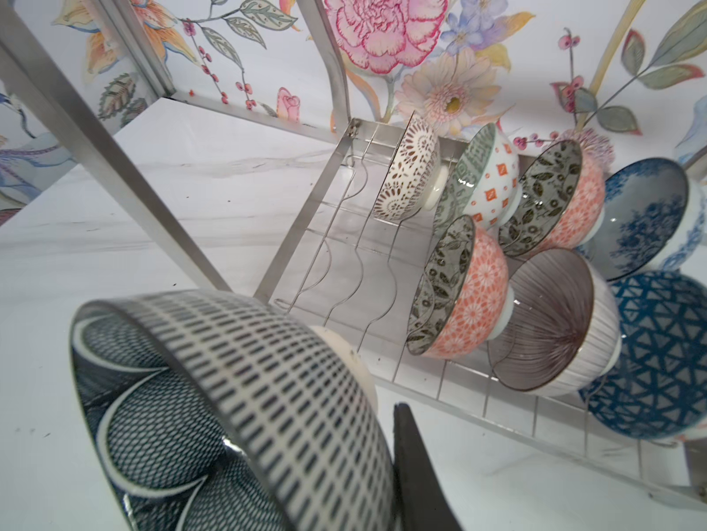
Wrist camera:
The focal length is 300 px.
What depth would a depth sensor at the camera report for the surface at 113,55?
Somewhere near 51.9 cm.
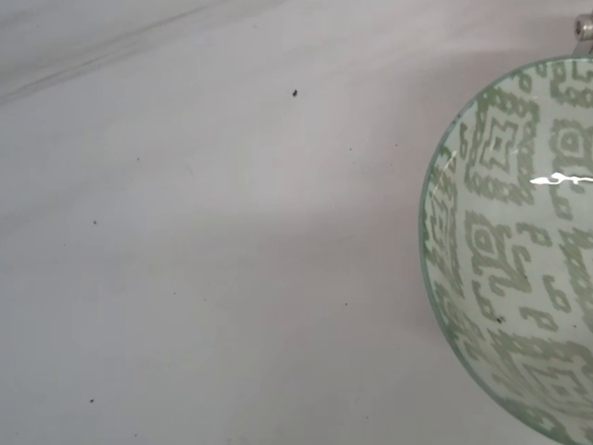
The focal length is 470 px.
What depth would a depth sensor at the camera report for the surface at 191,87?
Somewhere near 23.8 cm.
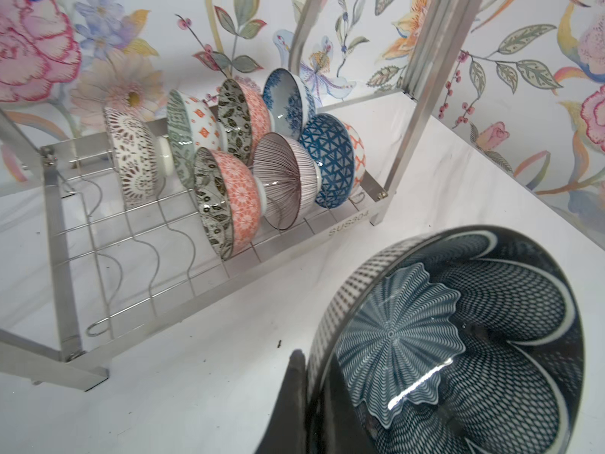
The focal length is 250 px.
What depth would a depth sensor at the camera report for the surface at 141,375?
Somewhere near 27.0 cm.
